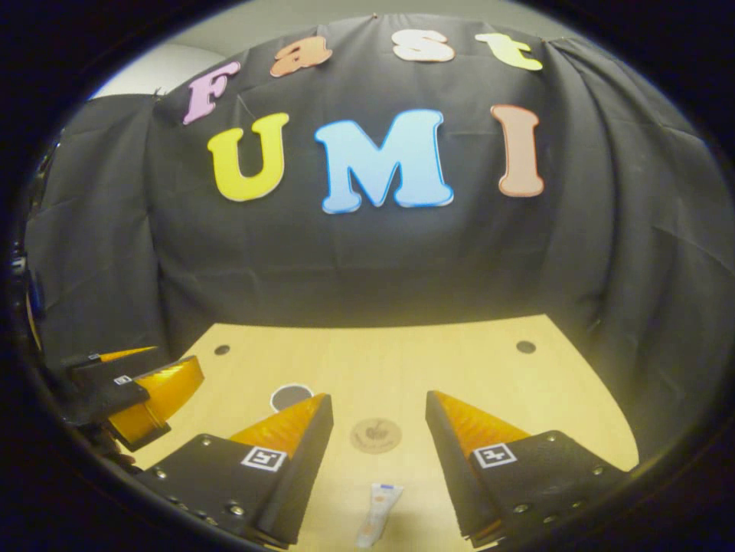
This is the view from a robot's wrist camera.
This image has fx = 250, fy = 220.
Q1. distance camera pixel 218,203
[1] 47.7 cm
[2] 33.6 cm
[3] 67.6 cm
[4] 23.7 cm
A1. 3

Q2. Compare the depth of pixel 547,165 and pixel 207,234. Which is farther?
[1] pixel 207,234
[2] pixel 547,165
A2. 1

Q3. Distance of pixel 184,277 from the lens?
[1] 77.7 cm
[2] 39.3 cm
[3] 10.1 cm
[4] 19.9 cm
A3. 1

